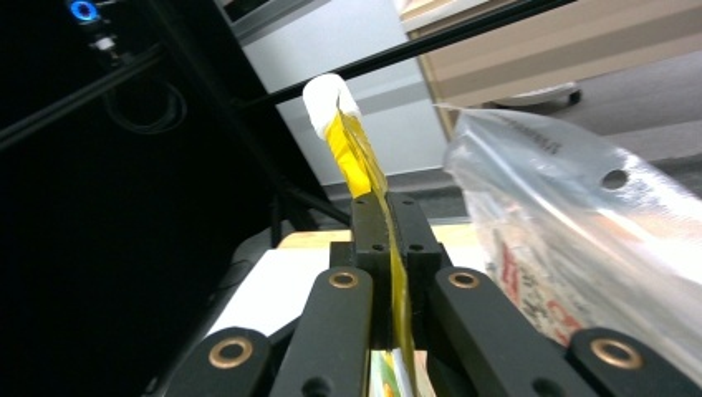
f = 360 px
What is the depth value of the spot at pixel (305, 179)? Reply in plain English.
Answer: Along the camera's viewing axis, the spot at pixel (305, 179) is 1592 millimetres out.
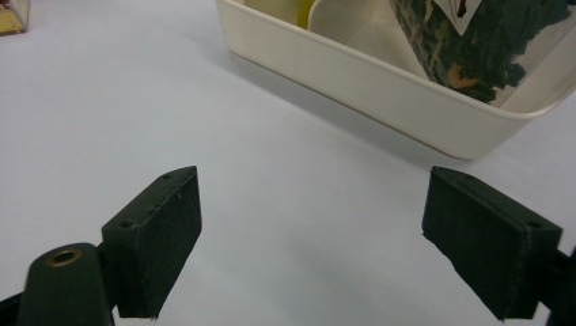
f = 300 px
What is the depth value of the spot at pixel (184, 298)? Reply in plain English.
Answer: Along the camera's viewing axis, the spot at pixel (184, 298) is 136 millimetres out.
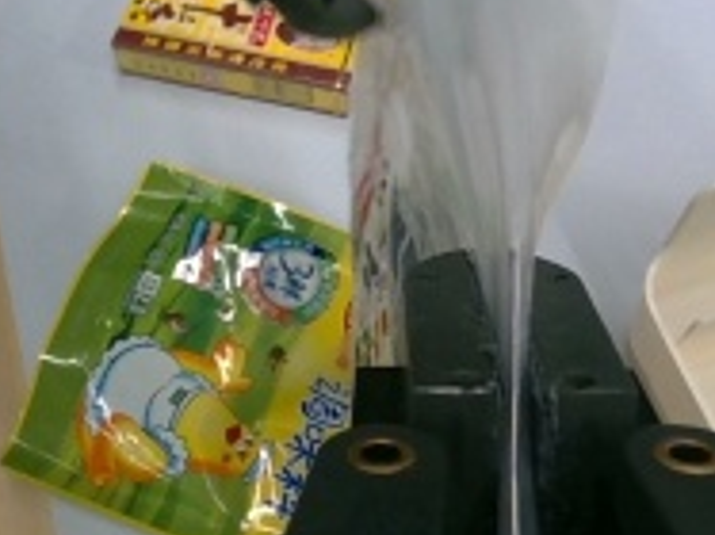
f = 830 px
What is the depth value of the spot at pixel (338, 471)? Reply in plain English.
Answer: Along the camera's viewing axis, the spot at pixel (338, 471) is 68 millimetres out.
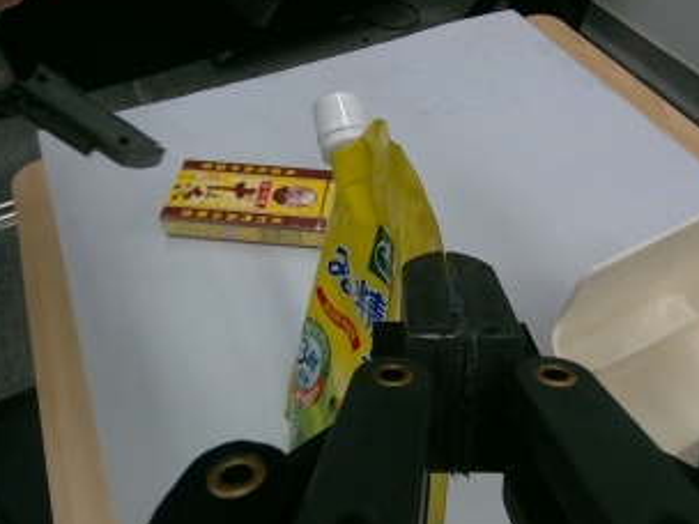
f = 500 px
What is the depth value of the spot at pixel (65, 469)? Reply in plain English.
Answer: Along the camera's viewing axis, the spot at pixel (65, 469) is 307 millimetres out.
